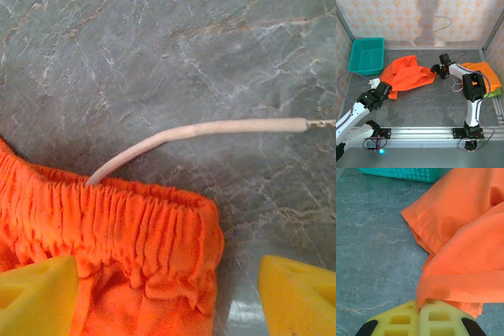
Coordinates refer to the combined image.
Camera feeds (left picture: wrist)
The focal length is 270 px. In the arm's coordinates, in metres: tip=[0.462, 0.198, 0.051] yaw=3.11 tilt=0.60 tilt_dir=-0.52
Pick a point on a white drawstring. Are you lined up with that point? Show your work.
White drawstring: at (206, 129)
Going straight down, the gripper lands at: (179, 258)
Gap right in the picture ≈ 0.001 m
Gap up in the picture ≈ 0.045 m
Picture right, in the arm's axes = (cos(yaw), sin(yaw)) = (cos(3.11), sin(3.11)) = (-1.000, 0.032)
Picture up, in the arm's axes = (-sin(yaw), cos(yaw)) = (-0.032, -1.000)
Move = gap right · picture right + gap up · picture up = 0.001 · (-1.000, 0.032) + 0.045 · (-0.032, -1.000) = (-0.002, -0.045) m
New position = tip + move = (0.462, 0.198) + (-0.002, -0.045) = (0.460, 0.153) m
Distance to move = √((-0.002)² + (-0.045)²) = 0.045 m
Lined up (within 0.02 m)? 0.045 ≥ 0.02, so no
